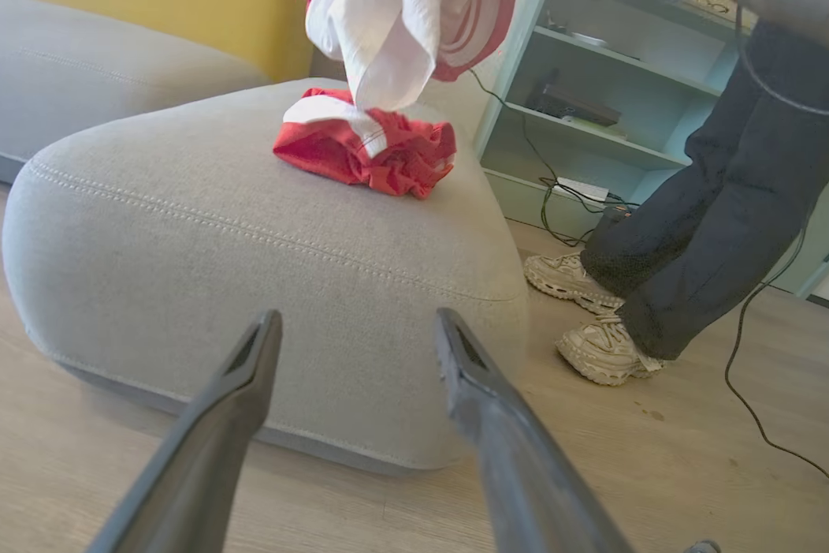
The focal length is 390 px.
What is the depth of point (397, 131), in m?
0.383
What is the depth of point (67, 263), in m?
0.369
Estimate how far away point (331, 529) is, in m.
0.477
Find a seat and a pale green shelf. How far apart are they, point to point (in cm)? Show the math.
Seat: at (221, 260), depth ≈ 36.3 cm
Pale green shelf: at (593, 95), depth ≈ 150.7 cm
Gap in the image plane ≈ 124.3 cm
Depth gap = 150.7 - 36.3 = 114.4 cm
Straight-line distance = sqrt(gap in the image plane^2 + depth gap^2) = sqrt(124.3^2 + 114.4^2) = 168.9 cm
